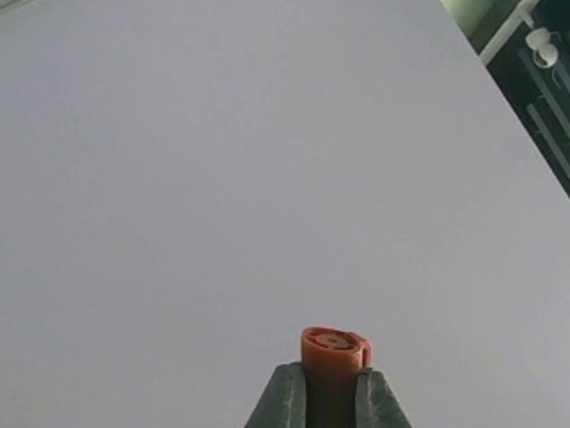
* **pixel (563, 414) camera distance:** 85.4 centimeters
* **depth at pixel (466, 244):** 89.9 centimeters
* **pixel (95, 134) camera range:** 90.4 centimeters
* **range to pixel (93, 114):** 91.0 centimeters
